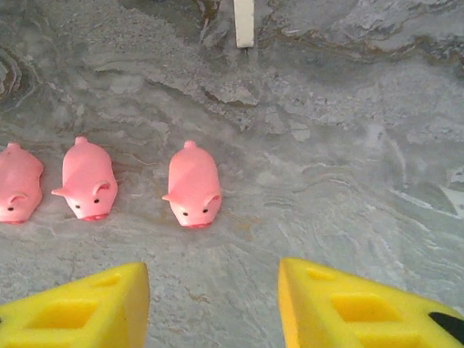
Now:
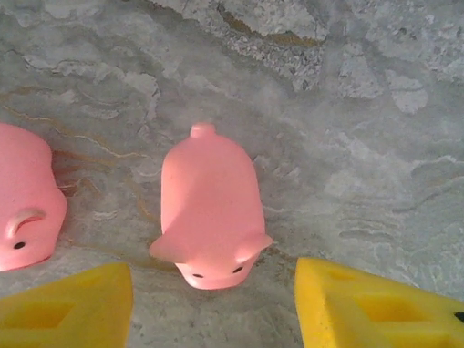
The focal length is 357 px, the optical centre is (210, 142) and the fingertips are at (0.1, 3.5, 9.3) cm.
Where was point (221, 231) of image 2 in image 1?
[197, 190]
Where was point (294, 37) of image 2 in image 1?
[241, 103]
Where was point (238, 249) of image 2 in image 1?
[205, 198]
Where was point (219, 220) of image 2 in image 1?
[196, 185]
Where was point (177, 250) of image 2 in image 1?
[175, 200]
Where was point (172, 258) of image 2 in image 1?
[173, 204]
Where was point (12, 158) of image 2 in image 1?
[96, 157]
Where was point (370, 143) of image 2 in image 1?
[280, 156]
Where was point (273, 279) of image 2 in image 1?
[228, 229]
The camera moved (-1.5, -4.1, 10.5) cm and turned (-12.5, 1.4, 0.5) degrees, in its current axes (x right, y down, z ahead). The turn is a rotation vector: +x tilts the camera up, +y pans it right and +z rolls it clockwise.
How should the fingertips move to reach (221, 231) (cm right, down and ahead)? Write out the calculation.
Same point in image 1: (197, 190)
Lens distortion: small
With the camera's turn undone = (197, 190) rotated by (12.5, -1.4, -0.5) degrees = (188, 112)
Shift in y = 112 - 231 = -119 px
Pixels from centre = 112 - 142 = -30 px
Depth = (focal length * move down - pixels from centre * move ahead) / shift = (357 * (-4.1) - (-30) * 10.5) / (-119) = (-1463.7 - (-315)) / (-119) = -1148.7 / (-119) = 9.7 cm
Right of the camera = (x - centre x) * depth / focal length = (221 - 210) * 9.7 / 357 = 0.3 cm
Down from the camera = (y - centre y) * depth / focal length = (231 - 142) * 9.7 / 357 = 2.4 cm
Offset = (right, down, depth) - fingertips = (0.3, 2.4, 9.7) - (0.1, 3.5, 9.3) = (0.2, -1.1, 0.4) cm
Between the fingers? maybe
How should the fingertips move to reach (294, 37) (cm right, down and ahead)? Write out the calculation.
Same point in image 1: (241, 103)
Lens distortion: small
With the camera's turn undone = (241, 103) rotated by (12.5, -1.4, -0.5) degrees = (233, 21)
Shift in x = 233 - 294 = -61 px
Pixels from centre = 233 - 210 = 23 px
Depth = (focal length * move right - pixels from centre * move ahead) / shift = (357 * (-1.5) - 23 * 10.5) / (-61) = (-535.5 - 241.5) / (-61) = -777 / (-61) = 12.7 cm
Right of the camera = (x - centre x) * depth / focal length = (294 - 210) * 12.7 / 357 = 3.0 cm
Down from the camera = (y - centre y) * depth / focal length = (37 - 142) * 12.7 / 357 = -3.7 cm
Offset = (right, down, depth) - fingertips = (3.0, -3.7, 12.7) - (0.1, 3.5, 9.3) = (2.9, -7.2, 3.4) cm
Between the fingers? no
